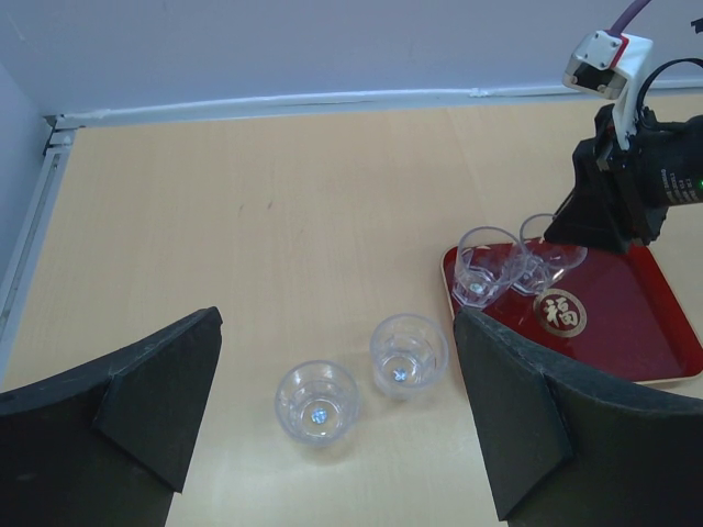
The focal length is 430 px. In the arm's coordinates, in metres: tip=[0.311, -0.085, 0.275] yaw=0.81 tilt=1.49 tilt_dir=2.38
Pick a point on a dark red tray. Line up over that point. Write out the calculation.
Dark red tray: pixel (638, 337)
Going straight down, the gripper lands at: (339, 460)
Gap right in the picture ≈ 0.301 m
Gap up in the picture ≈ 0.112 m
Picture right, in the arm's axes = (cos(yaw), sin(yaw)) = (cos(0.81), sin(0.81)) = (0.689, 0.724)
Picture up, in the arm's axes = (-sin(yaw), cos(yaw)) = (-0.724, 0.689)
Move = gap right × picture right + gap up × picture up = 0.301 × (0.689, 0.724) + 0.112 × (-0.724, 0.689) = (0.126, 0.295) m
New position = tip + move = (0.311, -0.085) + (0.126, 0.295) = (0.437, 0.210) m
Distance to move = √(0.126² + 0.295²) = 0.321 m
Lined up already (within 0.02 m)? 0.321 ≥ 0.02, so no
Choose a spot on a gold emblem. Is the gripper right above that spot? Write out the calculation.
Gold emblem: pixel (560, 312)
Going straight down, the gripper lands at: (339, 460)
Gap right in the picture ≈ 0.226 m
Gap up in the picture ≈ 0.139 m
Picture right, in the arm's axes = (cos(yaw), sin(yaw)) = (cos(0.81), sin(0.81)) = (0.689, 0.724)
Picture up, in the arm's axes = (-sin(yaw), cos(yaw)) = (-0.724, 0.689)
Move = gap right × picture right + gap up × picture up = 0.226 × (0.689, 0.724) + 0.139 × (-0.724, 0.689) = (0.055, 0.259) m
New position = tip + move = (0.311, -0.085) + (0.055, 0.259) = (0.366, 0.174) m
Distance to move = √(0.055² + 0.259²) = 0.265 m
Lined up (within 0.02 m)? 0.265 ≥ 0.02, so no
